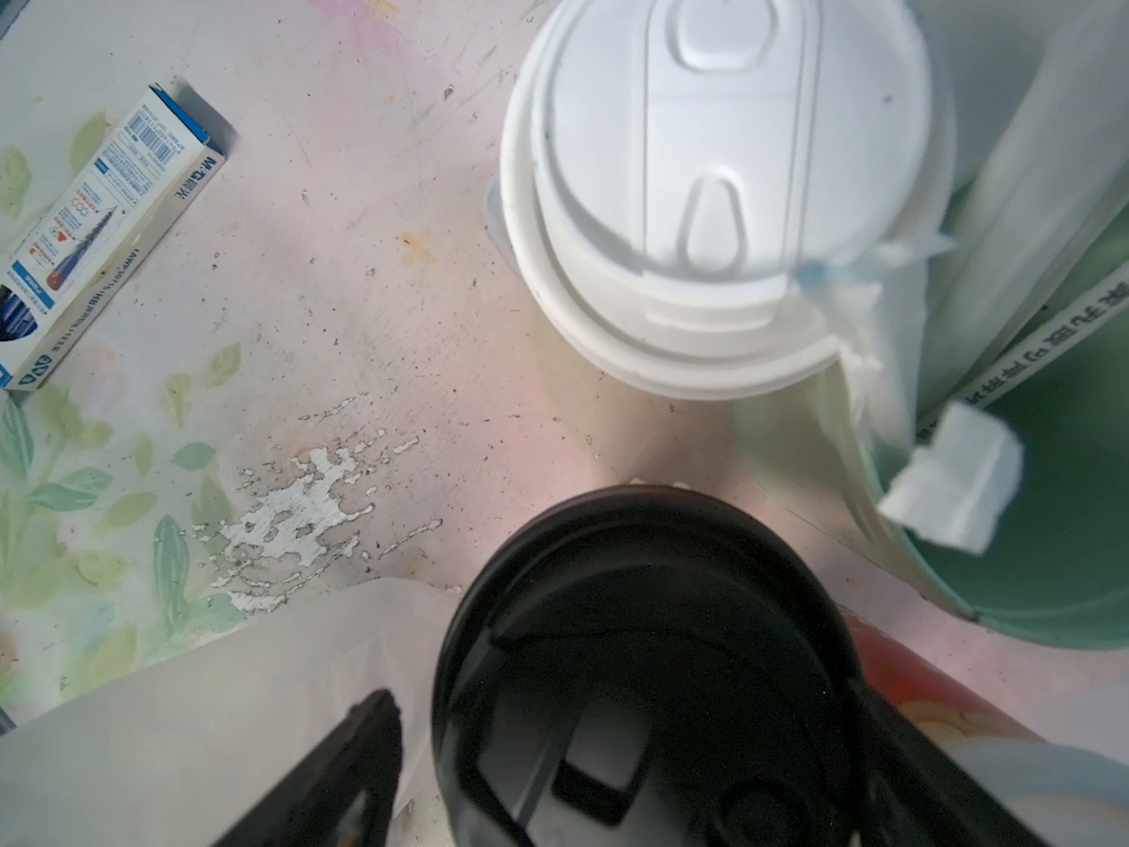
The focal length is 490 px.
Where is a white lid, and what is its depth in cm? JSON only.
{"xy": [731, 115], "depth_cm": 8.7}
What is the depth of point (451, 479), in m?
0.279
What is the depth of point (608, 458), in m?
0.273
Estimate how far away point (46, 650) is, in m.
0.299
